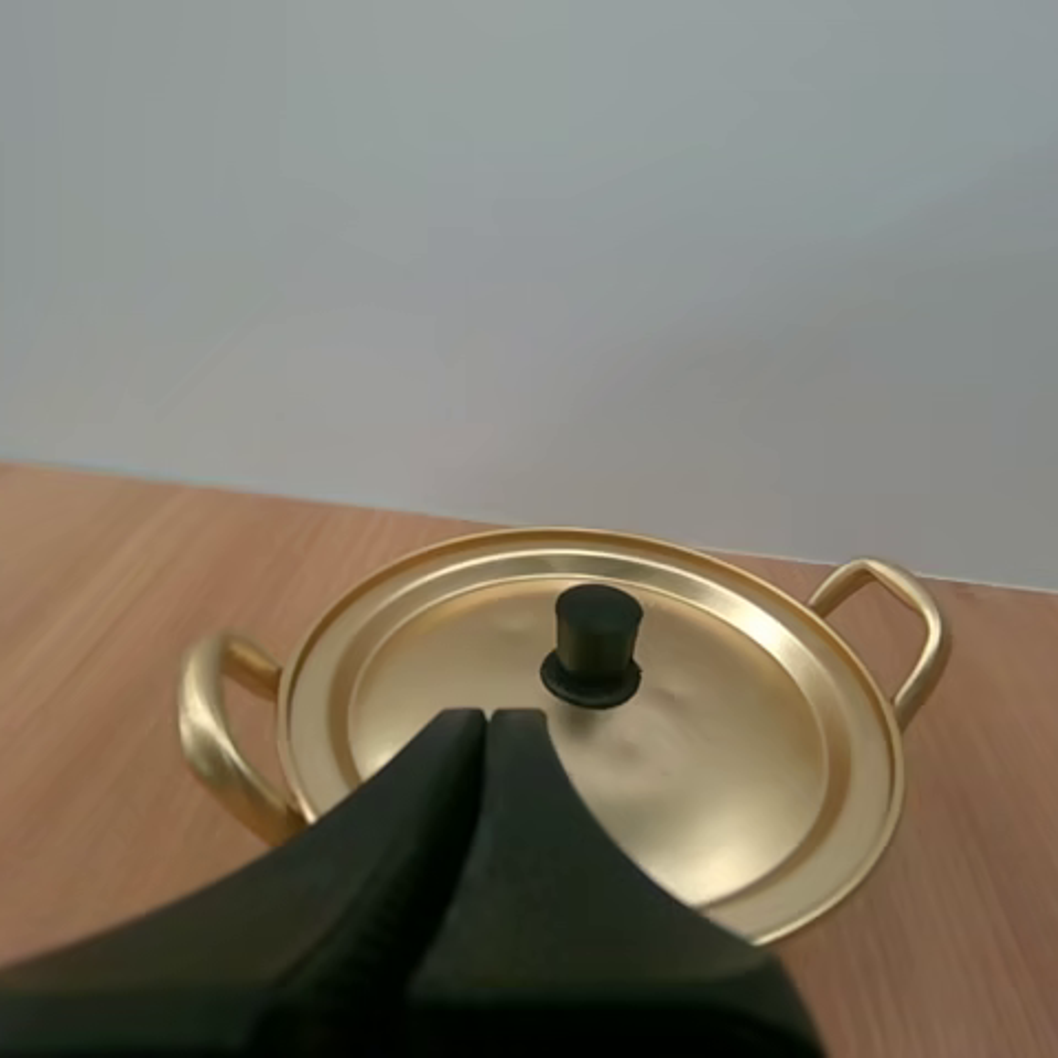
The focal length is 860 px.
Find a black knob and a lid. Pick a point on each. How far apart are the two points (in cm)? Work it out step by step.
Black knob: pixel (591, 671), depth ≈ 22.5 cm
Lid: pixel (724, 732), depth ≈ 22.7 cm
Offset in the image plane ≈ 3.9 cm
Depth offset = 22.7 − 22.5 = 0.2 cm
Distance = √(offset in the image plane² + depth offset²) = √(3.9² + 0.2²) = 3.9 cm
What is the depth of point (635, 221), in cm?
36.4
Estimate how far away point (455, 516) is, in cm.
44.2
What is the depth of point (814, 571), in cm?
43.2
